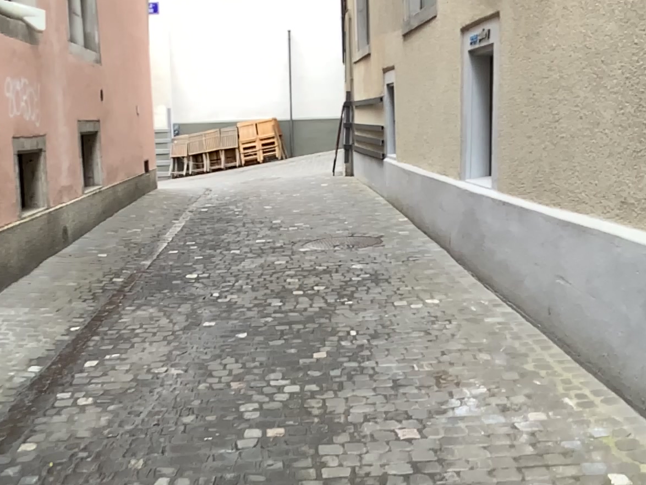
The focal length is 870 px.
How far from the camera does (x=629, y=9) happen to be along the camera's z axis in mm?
3752

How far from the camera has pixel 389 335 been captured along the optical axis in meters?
5.02

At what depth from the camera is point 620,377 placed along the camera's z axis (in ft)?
12.8

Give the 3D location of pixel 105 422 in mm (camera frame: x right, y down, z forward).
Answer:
(-980, 810, 3935)

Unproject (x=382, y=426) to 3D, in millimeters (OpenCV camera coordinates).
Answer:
(247, 776, 3740)

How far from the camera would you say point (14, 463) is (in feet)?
11.6

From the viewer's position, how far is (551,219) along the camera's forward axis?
478cm

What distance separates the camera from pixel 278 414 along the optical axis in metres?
3.93

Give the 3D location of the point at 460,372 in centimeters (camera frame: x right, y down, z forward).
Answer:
(67, 64, 436)

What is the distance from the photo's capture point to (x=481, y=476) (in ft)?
10.7

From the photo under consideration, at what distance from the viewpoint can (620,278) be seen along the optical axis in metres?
3.90

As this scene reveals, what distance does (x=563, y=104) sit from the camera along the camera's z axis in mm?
4591
